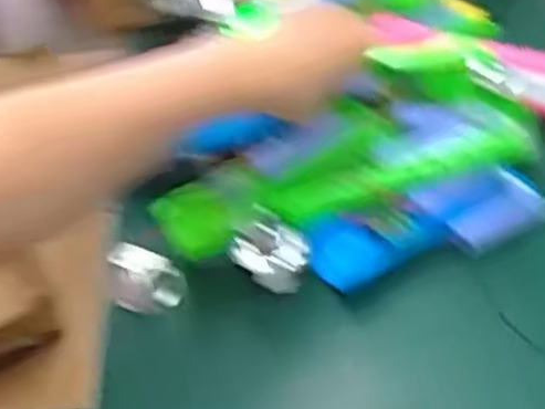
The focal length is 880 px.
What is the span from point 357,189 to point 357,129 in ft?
0.14

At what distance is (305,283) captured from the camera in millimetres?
570

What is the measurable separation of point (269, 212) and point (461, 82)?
0.16 meters

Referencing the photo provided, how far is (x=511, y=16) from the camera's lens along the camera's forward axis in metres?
0.92

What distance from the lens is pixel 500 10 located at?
918mm

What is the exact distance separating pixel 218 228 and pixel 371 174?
4.21 inches

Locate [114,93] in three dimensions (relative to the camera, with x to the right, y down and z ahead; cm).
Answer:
(-8.2, -5.7, 46.1)

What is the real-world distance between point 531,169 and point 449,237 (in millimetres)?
80

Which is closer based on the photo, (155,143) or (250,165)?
(155,143)

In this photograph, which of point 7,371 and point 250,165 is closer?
point 250,165

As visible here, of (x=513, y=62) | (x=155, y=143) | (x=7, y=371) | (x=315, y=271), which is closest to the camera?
(x=155, y=143)

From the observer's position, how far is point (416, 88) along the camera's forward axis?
0.61m

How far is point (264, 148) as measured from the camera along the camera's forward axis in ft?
1.95

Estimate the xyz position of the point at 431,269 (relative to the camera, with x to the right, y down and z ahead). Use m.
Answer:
(0.103, 0.042, 0.572)

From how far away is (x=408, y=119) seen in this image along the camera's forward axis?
1.982ft

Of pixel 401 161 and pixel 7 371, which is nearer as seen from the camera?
pixel 401 161

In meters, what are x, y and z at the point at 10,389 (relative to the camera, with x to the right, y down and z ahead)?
(-0.229, 0.162, 0.763)

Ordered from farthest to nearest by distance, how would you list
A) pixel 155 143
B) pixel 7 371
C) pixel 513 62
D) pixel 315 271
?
pixel 7 371 > pixel 513 62 > pixel 315 271 > pixel 155 143

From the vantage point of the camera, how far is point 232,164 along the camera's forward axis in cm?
59.4

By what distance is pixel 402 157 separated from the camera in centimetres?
58.6

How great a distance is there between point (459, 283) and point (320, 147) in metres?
0.13

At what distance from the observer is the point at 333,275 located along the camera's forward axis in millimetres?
570

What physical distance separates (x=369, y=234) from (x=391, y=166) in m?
0.05
